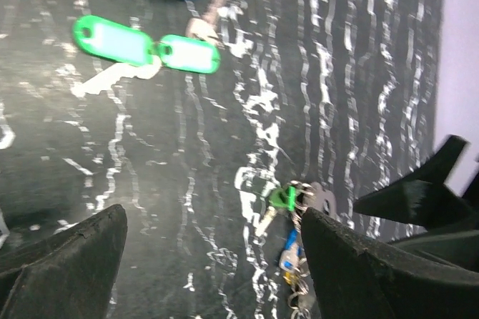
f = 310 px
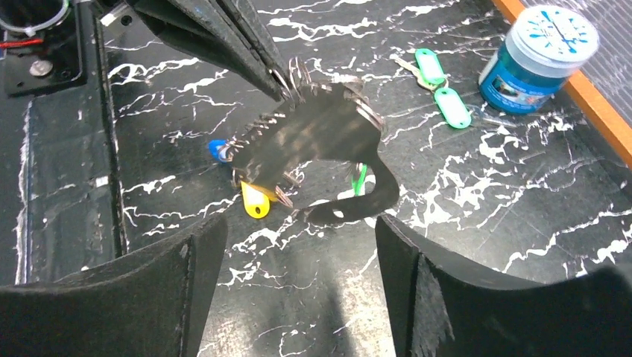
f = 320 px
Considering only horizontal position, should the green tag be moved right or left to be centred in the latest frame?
left
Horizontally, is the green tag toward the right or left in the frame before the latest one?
left
